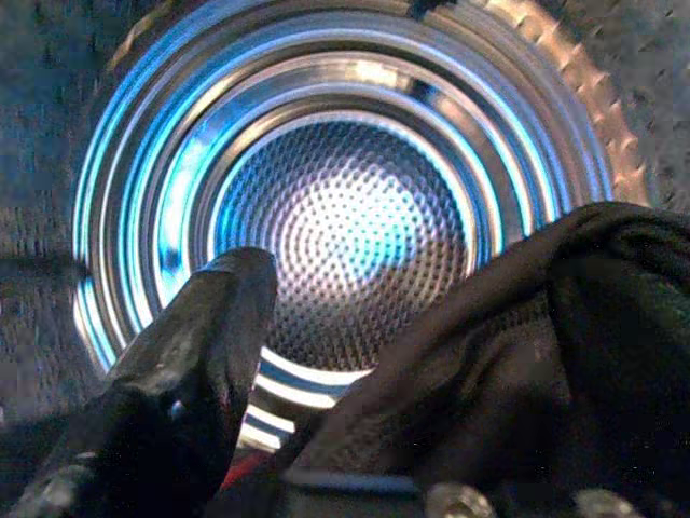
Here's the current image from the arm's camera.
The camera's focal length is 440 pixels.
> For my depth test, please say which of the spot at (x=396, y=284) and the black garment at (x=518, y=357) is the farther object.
the spot at (x=396, y=284)
